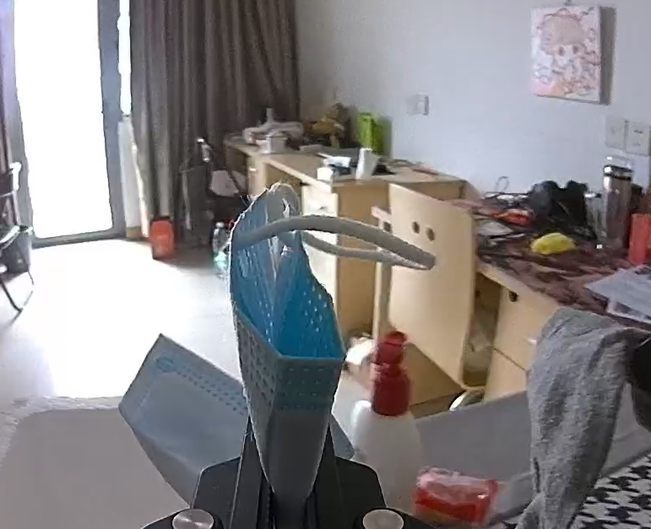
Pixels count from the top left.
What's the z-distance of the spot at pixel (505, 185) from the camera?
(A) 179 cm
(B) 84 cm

A

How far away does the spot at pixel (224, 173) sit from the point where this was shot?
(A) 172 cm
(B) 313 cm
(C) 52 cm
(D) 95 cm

B

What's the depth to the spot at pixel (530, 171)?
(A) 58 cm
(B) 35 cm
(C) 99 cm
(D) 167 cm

D

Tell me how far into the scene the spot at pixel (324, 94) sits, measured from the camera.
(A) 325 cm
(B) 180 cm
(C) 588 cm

A

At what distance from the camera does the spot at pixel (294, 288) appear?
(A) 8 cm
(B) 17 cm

A

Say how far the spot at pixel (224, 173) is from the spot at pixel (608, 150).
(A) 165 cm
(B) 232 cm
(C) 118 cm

B

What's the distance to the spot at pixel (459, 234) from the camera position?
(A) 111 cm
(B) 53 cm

A

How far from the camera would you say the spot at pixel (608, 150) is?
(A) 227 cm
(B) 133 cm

B

